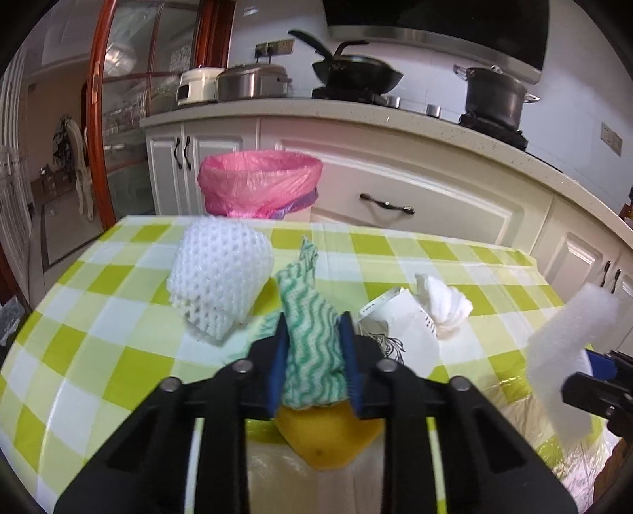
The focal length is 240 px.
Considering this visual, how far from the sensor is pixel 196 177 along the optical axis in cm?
80.7

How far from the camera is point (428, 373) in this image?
0.146 m

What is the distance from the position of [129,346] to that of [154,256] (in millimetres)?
146

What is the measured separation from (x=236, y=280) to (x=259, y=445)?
4.76 inches

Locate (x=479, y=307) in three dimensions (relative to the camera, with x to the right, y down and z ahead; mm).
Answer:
(199, 57, 244)

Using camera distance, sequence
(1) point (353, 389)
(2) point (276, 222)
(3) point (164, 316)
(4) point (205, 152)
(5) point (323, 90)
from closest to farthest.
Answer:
(1) point (353, 389)
(3) point (164, 316)
(2) point (276, 222)
(5) point (323, 90)
(4) point (205, 152)

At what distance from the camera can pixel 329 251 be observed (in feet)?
1.037

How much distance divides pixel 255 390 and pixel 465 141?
19.31 inches

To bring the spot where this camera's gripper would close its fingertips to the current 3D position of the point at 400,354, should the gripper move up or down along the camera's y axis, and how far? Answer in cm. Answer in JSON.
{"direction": "down", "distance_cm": 2.8}

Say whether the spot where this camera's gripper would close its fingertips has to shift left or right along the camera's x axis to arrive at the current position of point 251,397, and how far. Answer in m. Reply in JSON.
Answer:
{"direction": "left", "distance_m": 0.020}

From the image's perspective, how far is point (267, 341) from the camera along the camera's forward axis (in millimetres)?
98

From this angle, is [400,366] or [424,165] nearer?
[400,366]

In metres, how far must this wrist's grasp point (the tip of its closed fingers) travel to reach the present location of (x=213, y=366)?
0.098

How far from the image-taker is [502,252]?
381 millimetres

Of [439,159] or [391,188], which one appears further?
[391,188]

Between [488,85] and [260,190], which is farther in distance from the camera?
[488,85]

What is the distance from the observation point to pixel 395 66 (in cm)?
75.9

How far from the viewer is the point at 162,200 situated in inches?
39.44

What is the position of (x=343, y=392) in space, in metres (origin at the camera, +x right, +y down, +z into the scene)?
(0.013, 0.062, 0.102)

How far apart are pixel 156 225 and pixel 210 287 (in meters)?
0.265

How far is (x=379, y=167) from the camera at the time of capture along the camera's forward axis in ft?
1.629

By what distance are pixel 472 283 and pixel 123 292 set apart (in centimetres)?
43.9

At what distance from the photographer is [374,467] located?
110 millimetres

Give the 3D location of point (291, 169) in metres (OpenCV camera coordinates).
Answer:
(-0.057, -0.216, 0.552)

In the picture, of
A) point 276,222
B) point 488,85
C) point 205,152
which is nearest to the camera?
point 276,222

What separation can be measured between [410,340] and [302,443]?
0.097 m

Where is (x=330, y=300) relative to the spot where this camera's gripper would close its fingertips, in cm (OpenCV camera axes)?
(1.5, 0.5, 11.0)
